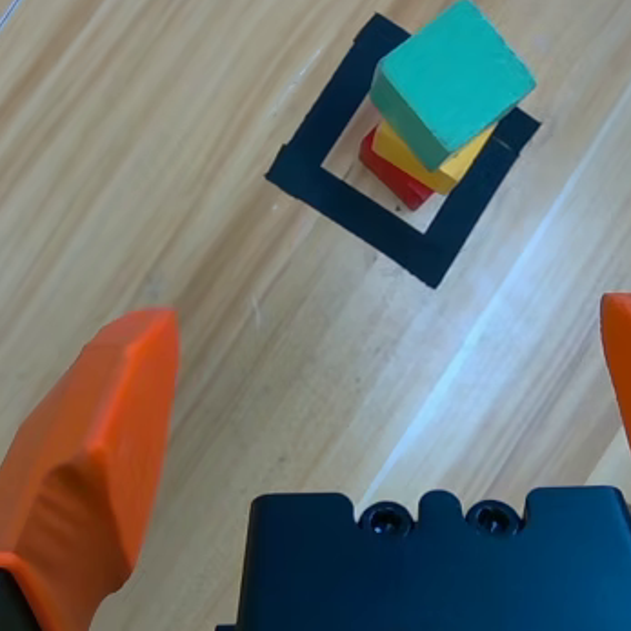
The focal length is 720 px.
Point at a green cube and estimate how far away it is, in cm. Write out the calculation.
Pixel: (451, 80)
Opposite edges: (393, 126), (502, 40)
Span in the image = √((502 - 393)² + (126 - 40)²) = 139 px
Physical span ≈ 4.8 cm
Depth = focal length · physical span / span in the image = 720 · 4.8 / 139 = 24.9 cm
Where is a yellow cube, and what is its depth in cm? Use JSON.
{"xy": [391, 146], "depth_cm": 29.5}
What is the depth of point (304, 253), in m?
0.361
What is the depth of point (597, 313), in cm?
36.6
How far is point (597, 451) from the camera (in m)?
0.364
